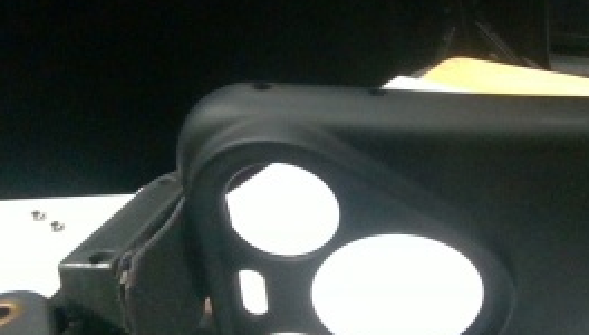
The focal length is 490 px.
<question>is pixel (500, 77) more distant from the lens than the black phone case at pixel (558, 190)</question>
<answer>yes</answer>
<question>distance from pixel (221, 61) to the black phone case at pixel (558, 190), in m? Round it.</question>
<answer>It comes to 1.07 m.</answer>
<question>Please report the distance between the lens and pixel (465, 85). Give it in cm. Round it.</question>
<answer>That's 57 cm.</answer>
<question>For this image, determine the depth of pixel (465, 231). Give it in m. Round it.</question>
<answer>The camera is 0.07 m from pixel (465, 231).</answer>
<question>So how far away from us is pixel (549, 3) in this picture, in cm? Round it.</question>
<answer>Maybe 142 cm.</answer>
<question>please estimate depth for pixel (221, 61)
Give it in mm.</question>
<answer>I'd estimate 1089 mm.</answer>
